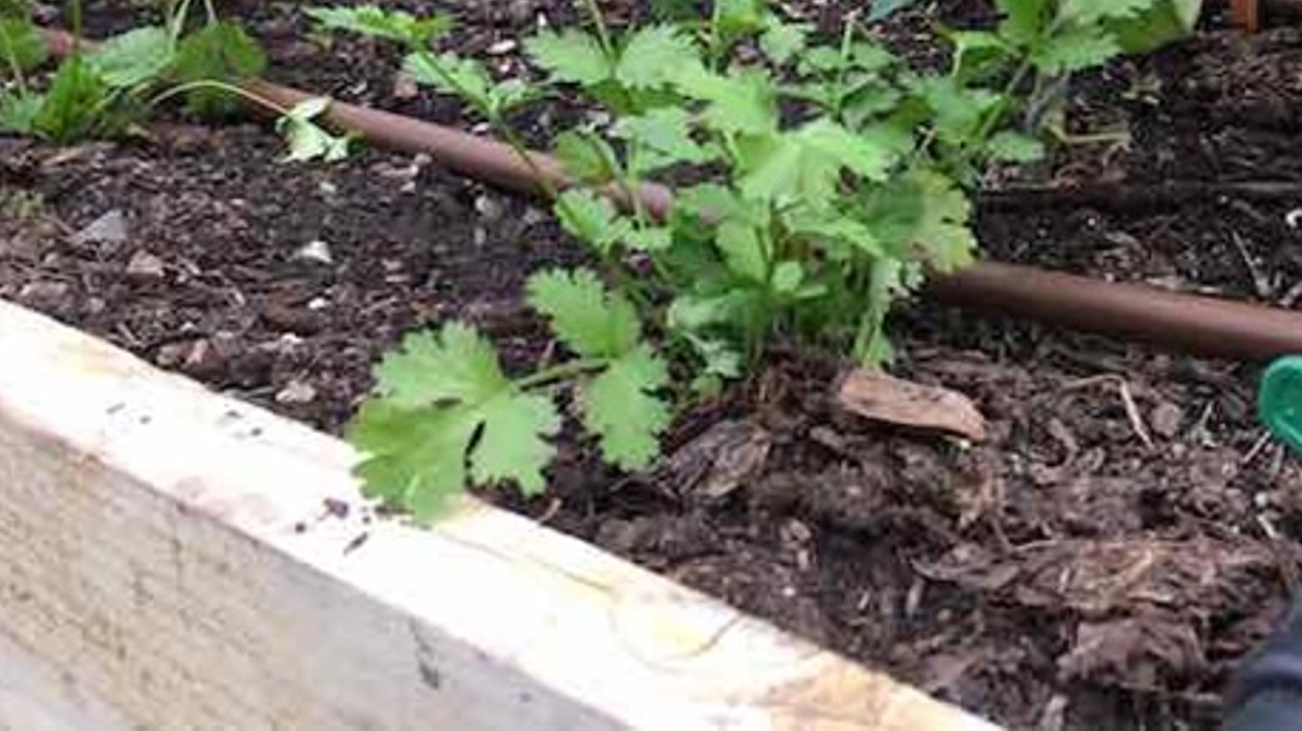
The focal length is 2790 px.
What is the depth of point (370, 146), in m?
0.872
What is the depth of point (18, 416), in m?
0.671
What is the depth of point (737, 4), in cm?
68.3
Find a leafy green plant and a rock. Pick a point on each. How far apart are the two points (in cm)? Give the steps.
Leafy green plant: pixel (734, 217), depth: about 65.4 cm
Rock: pixel (911, 405), depth: about 65.8 cm
Difference in the image plane: about 6.1 cm
Depth difference = 65.8 - 65.4 = 0.4 cm
Total distance = sqrt(difference in the image plane^2 + depth difference^2) = sqrt(6.1^2 + 0.4^2) = 6.1 cm
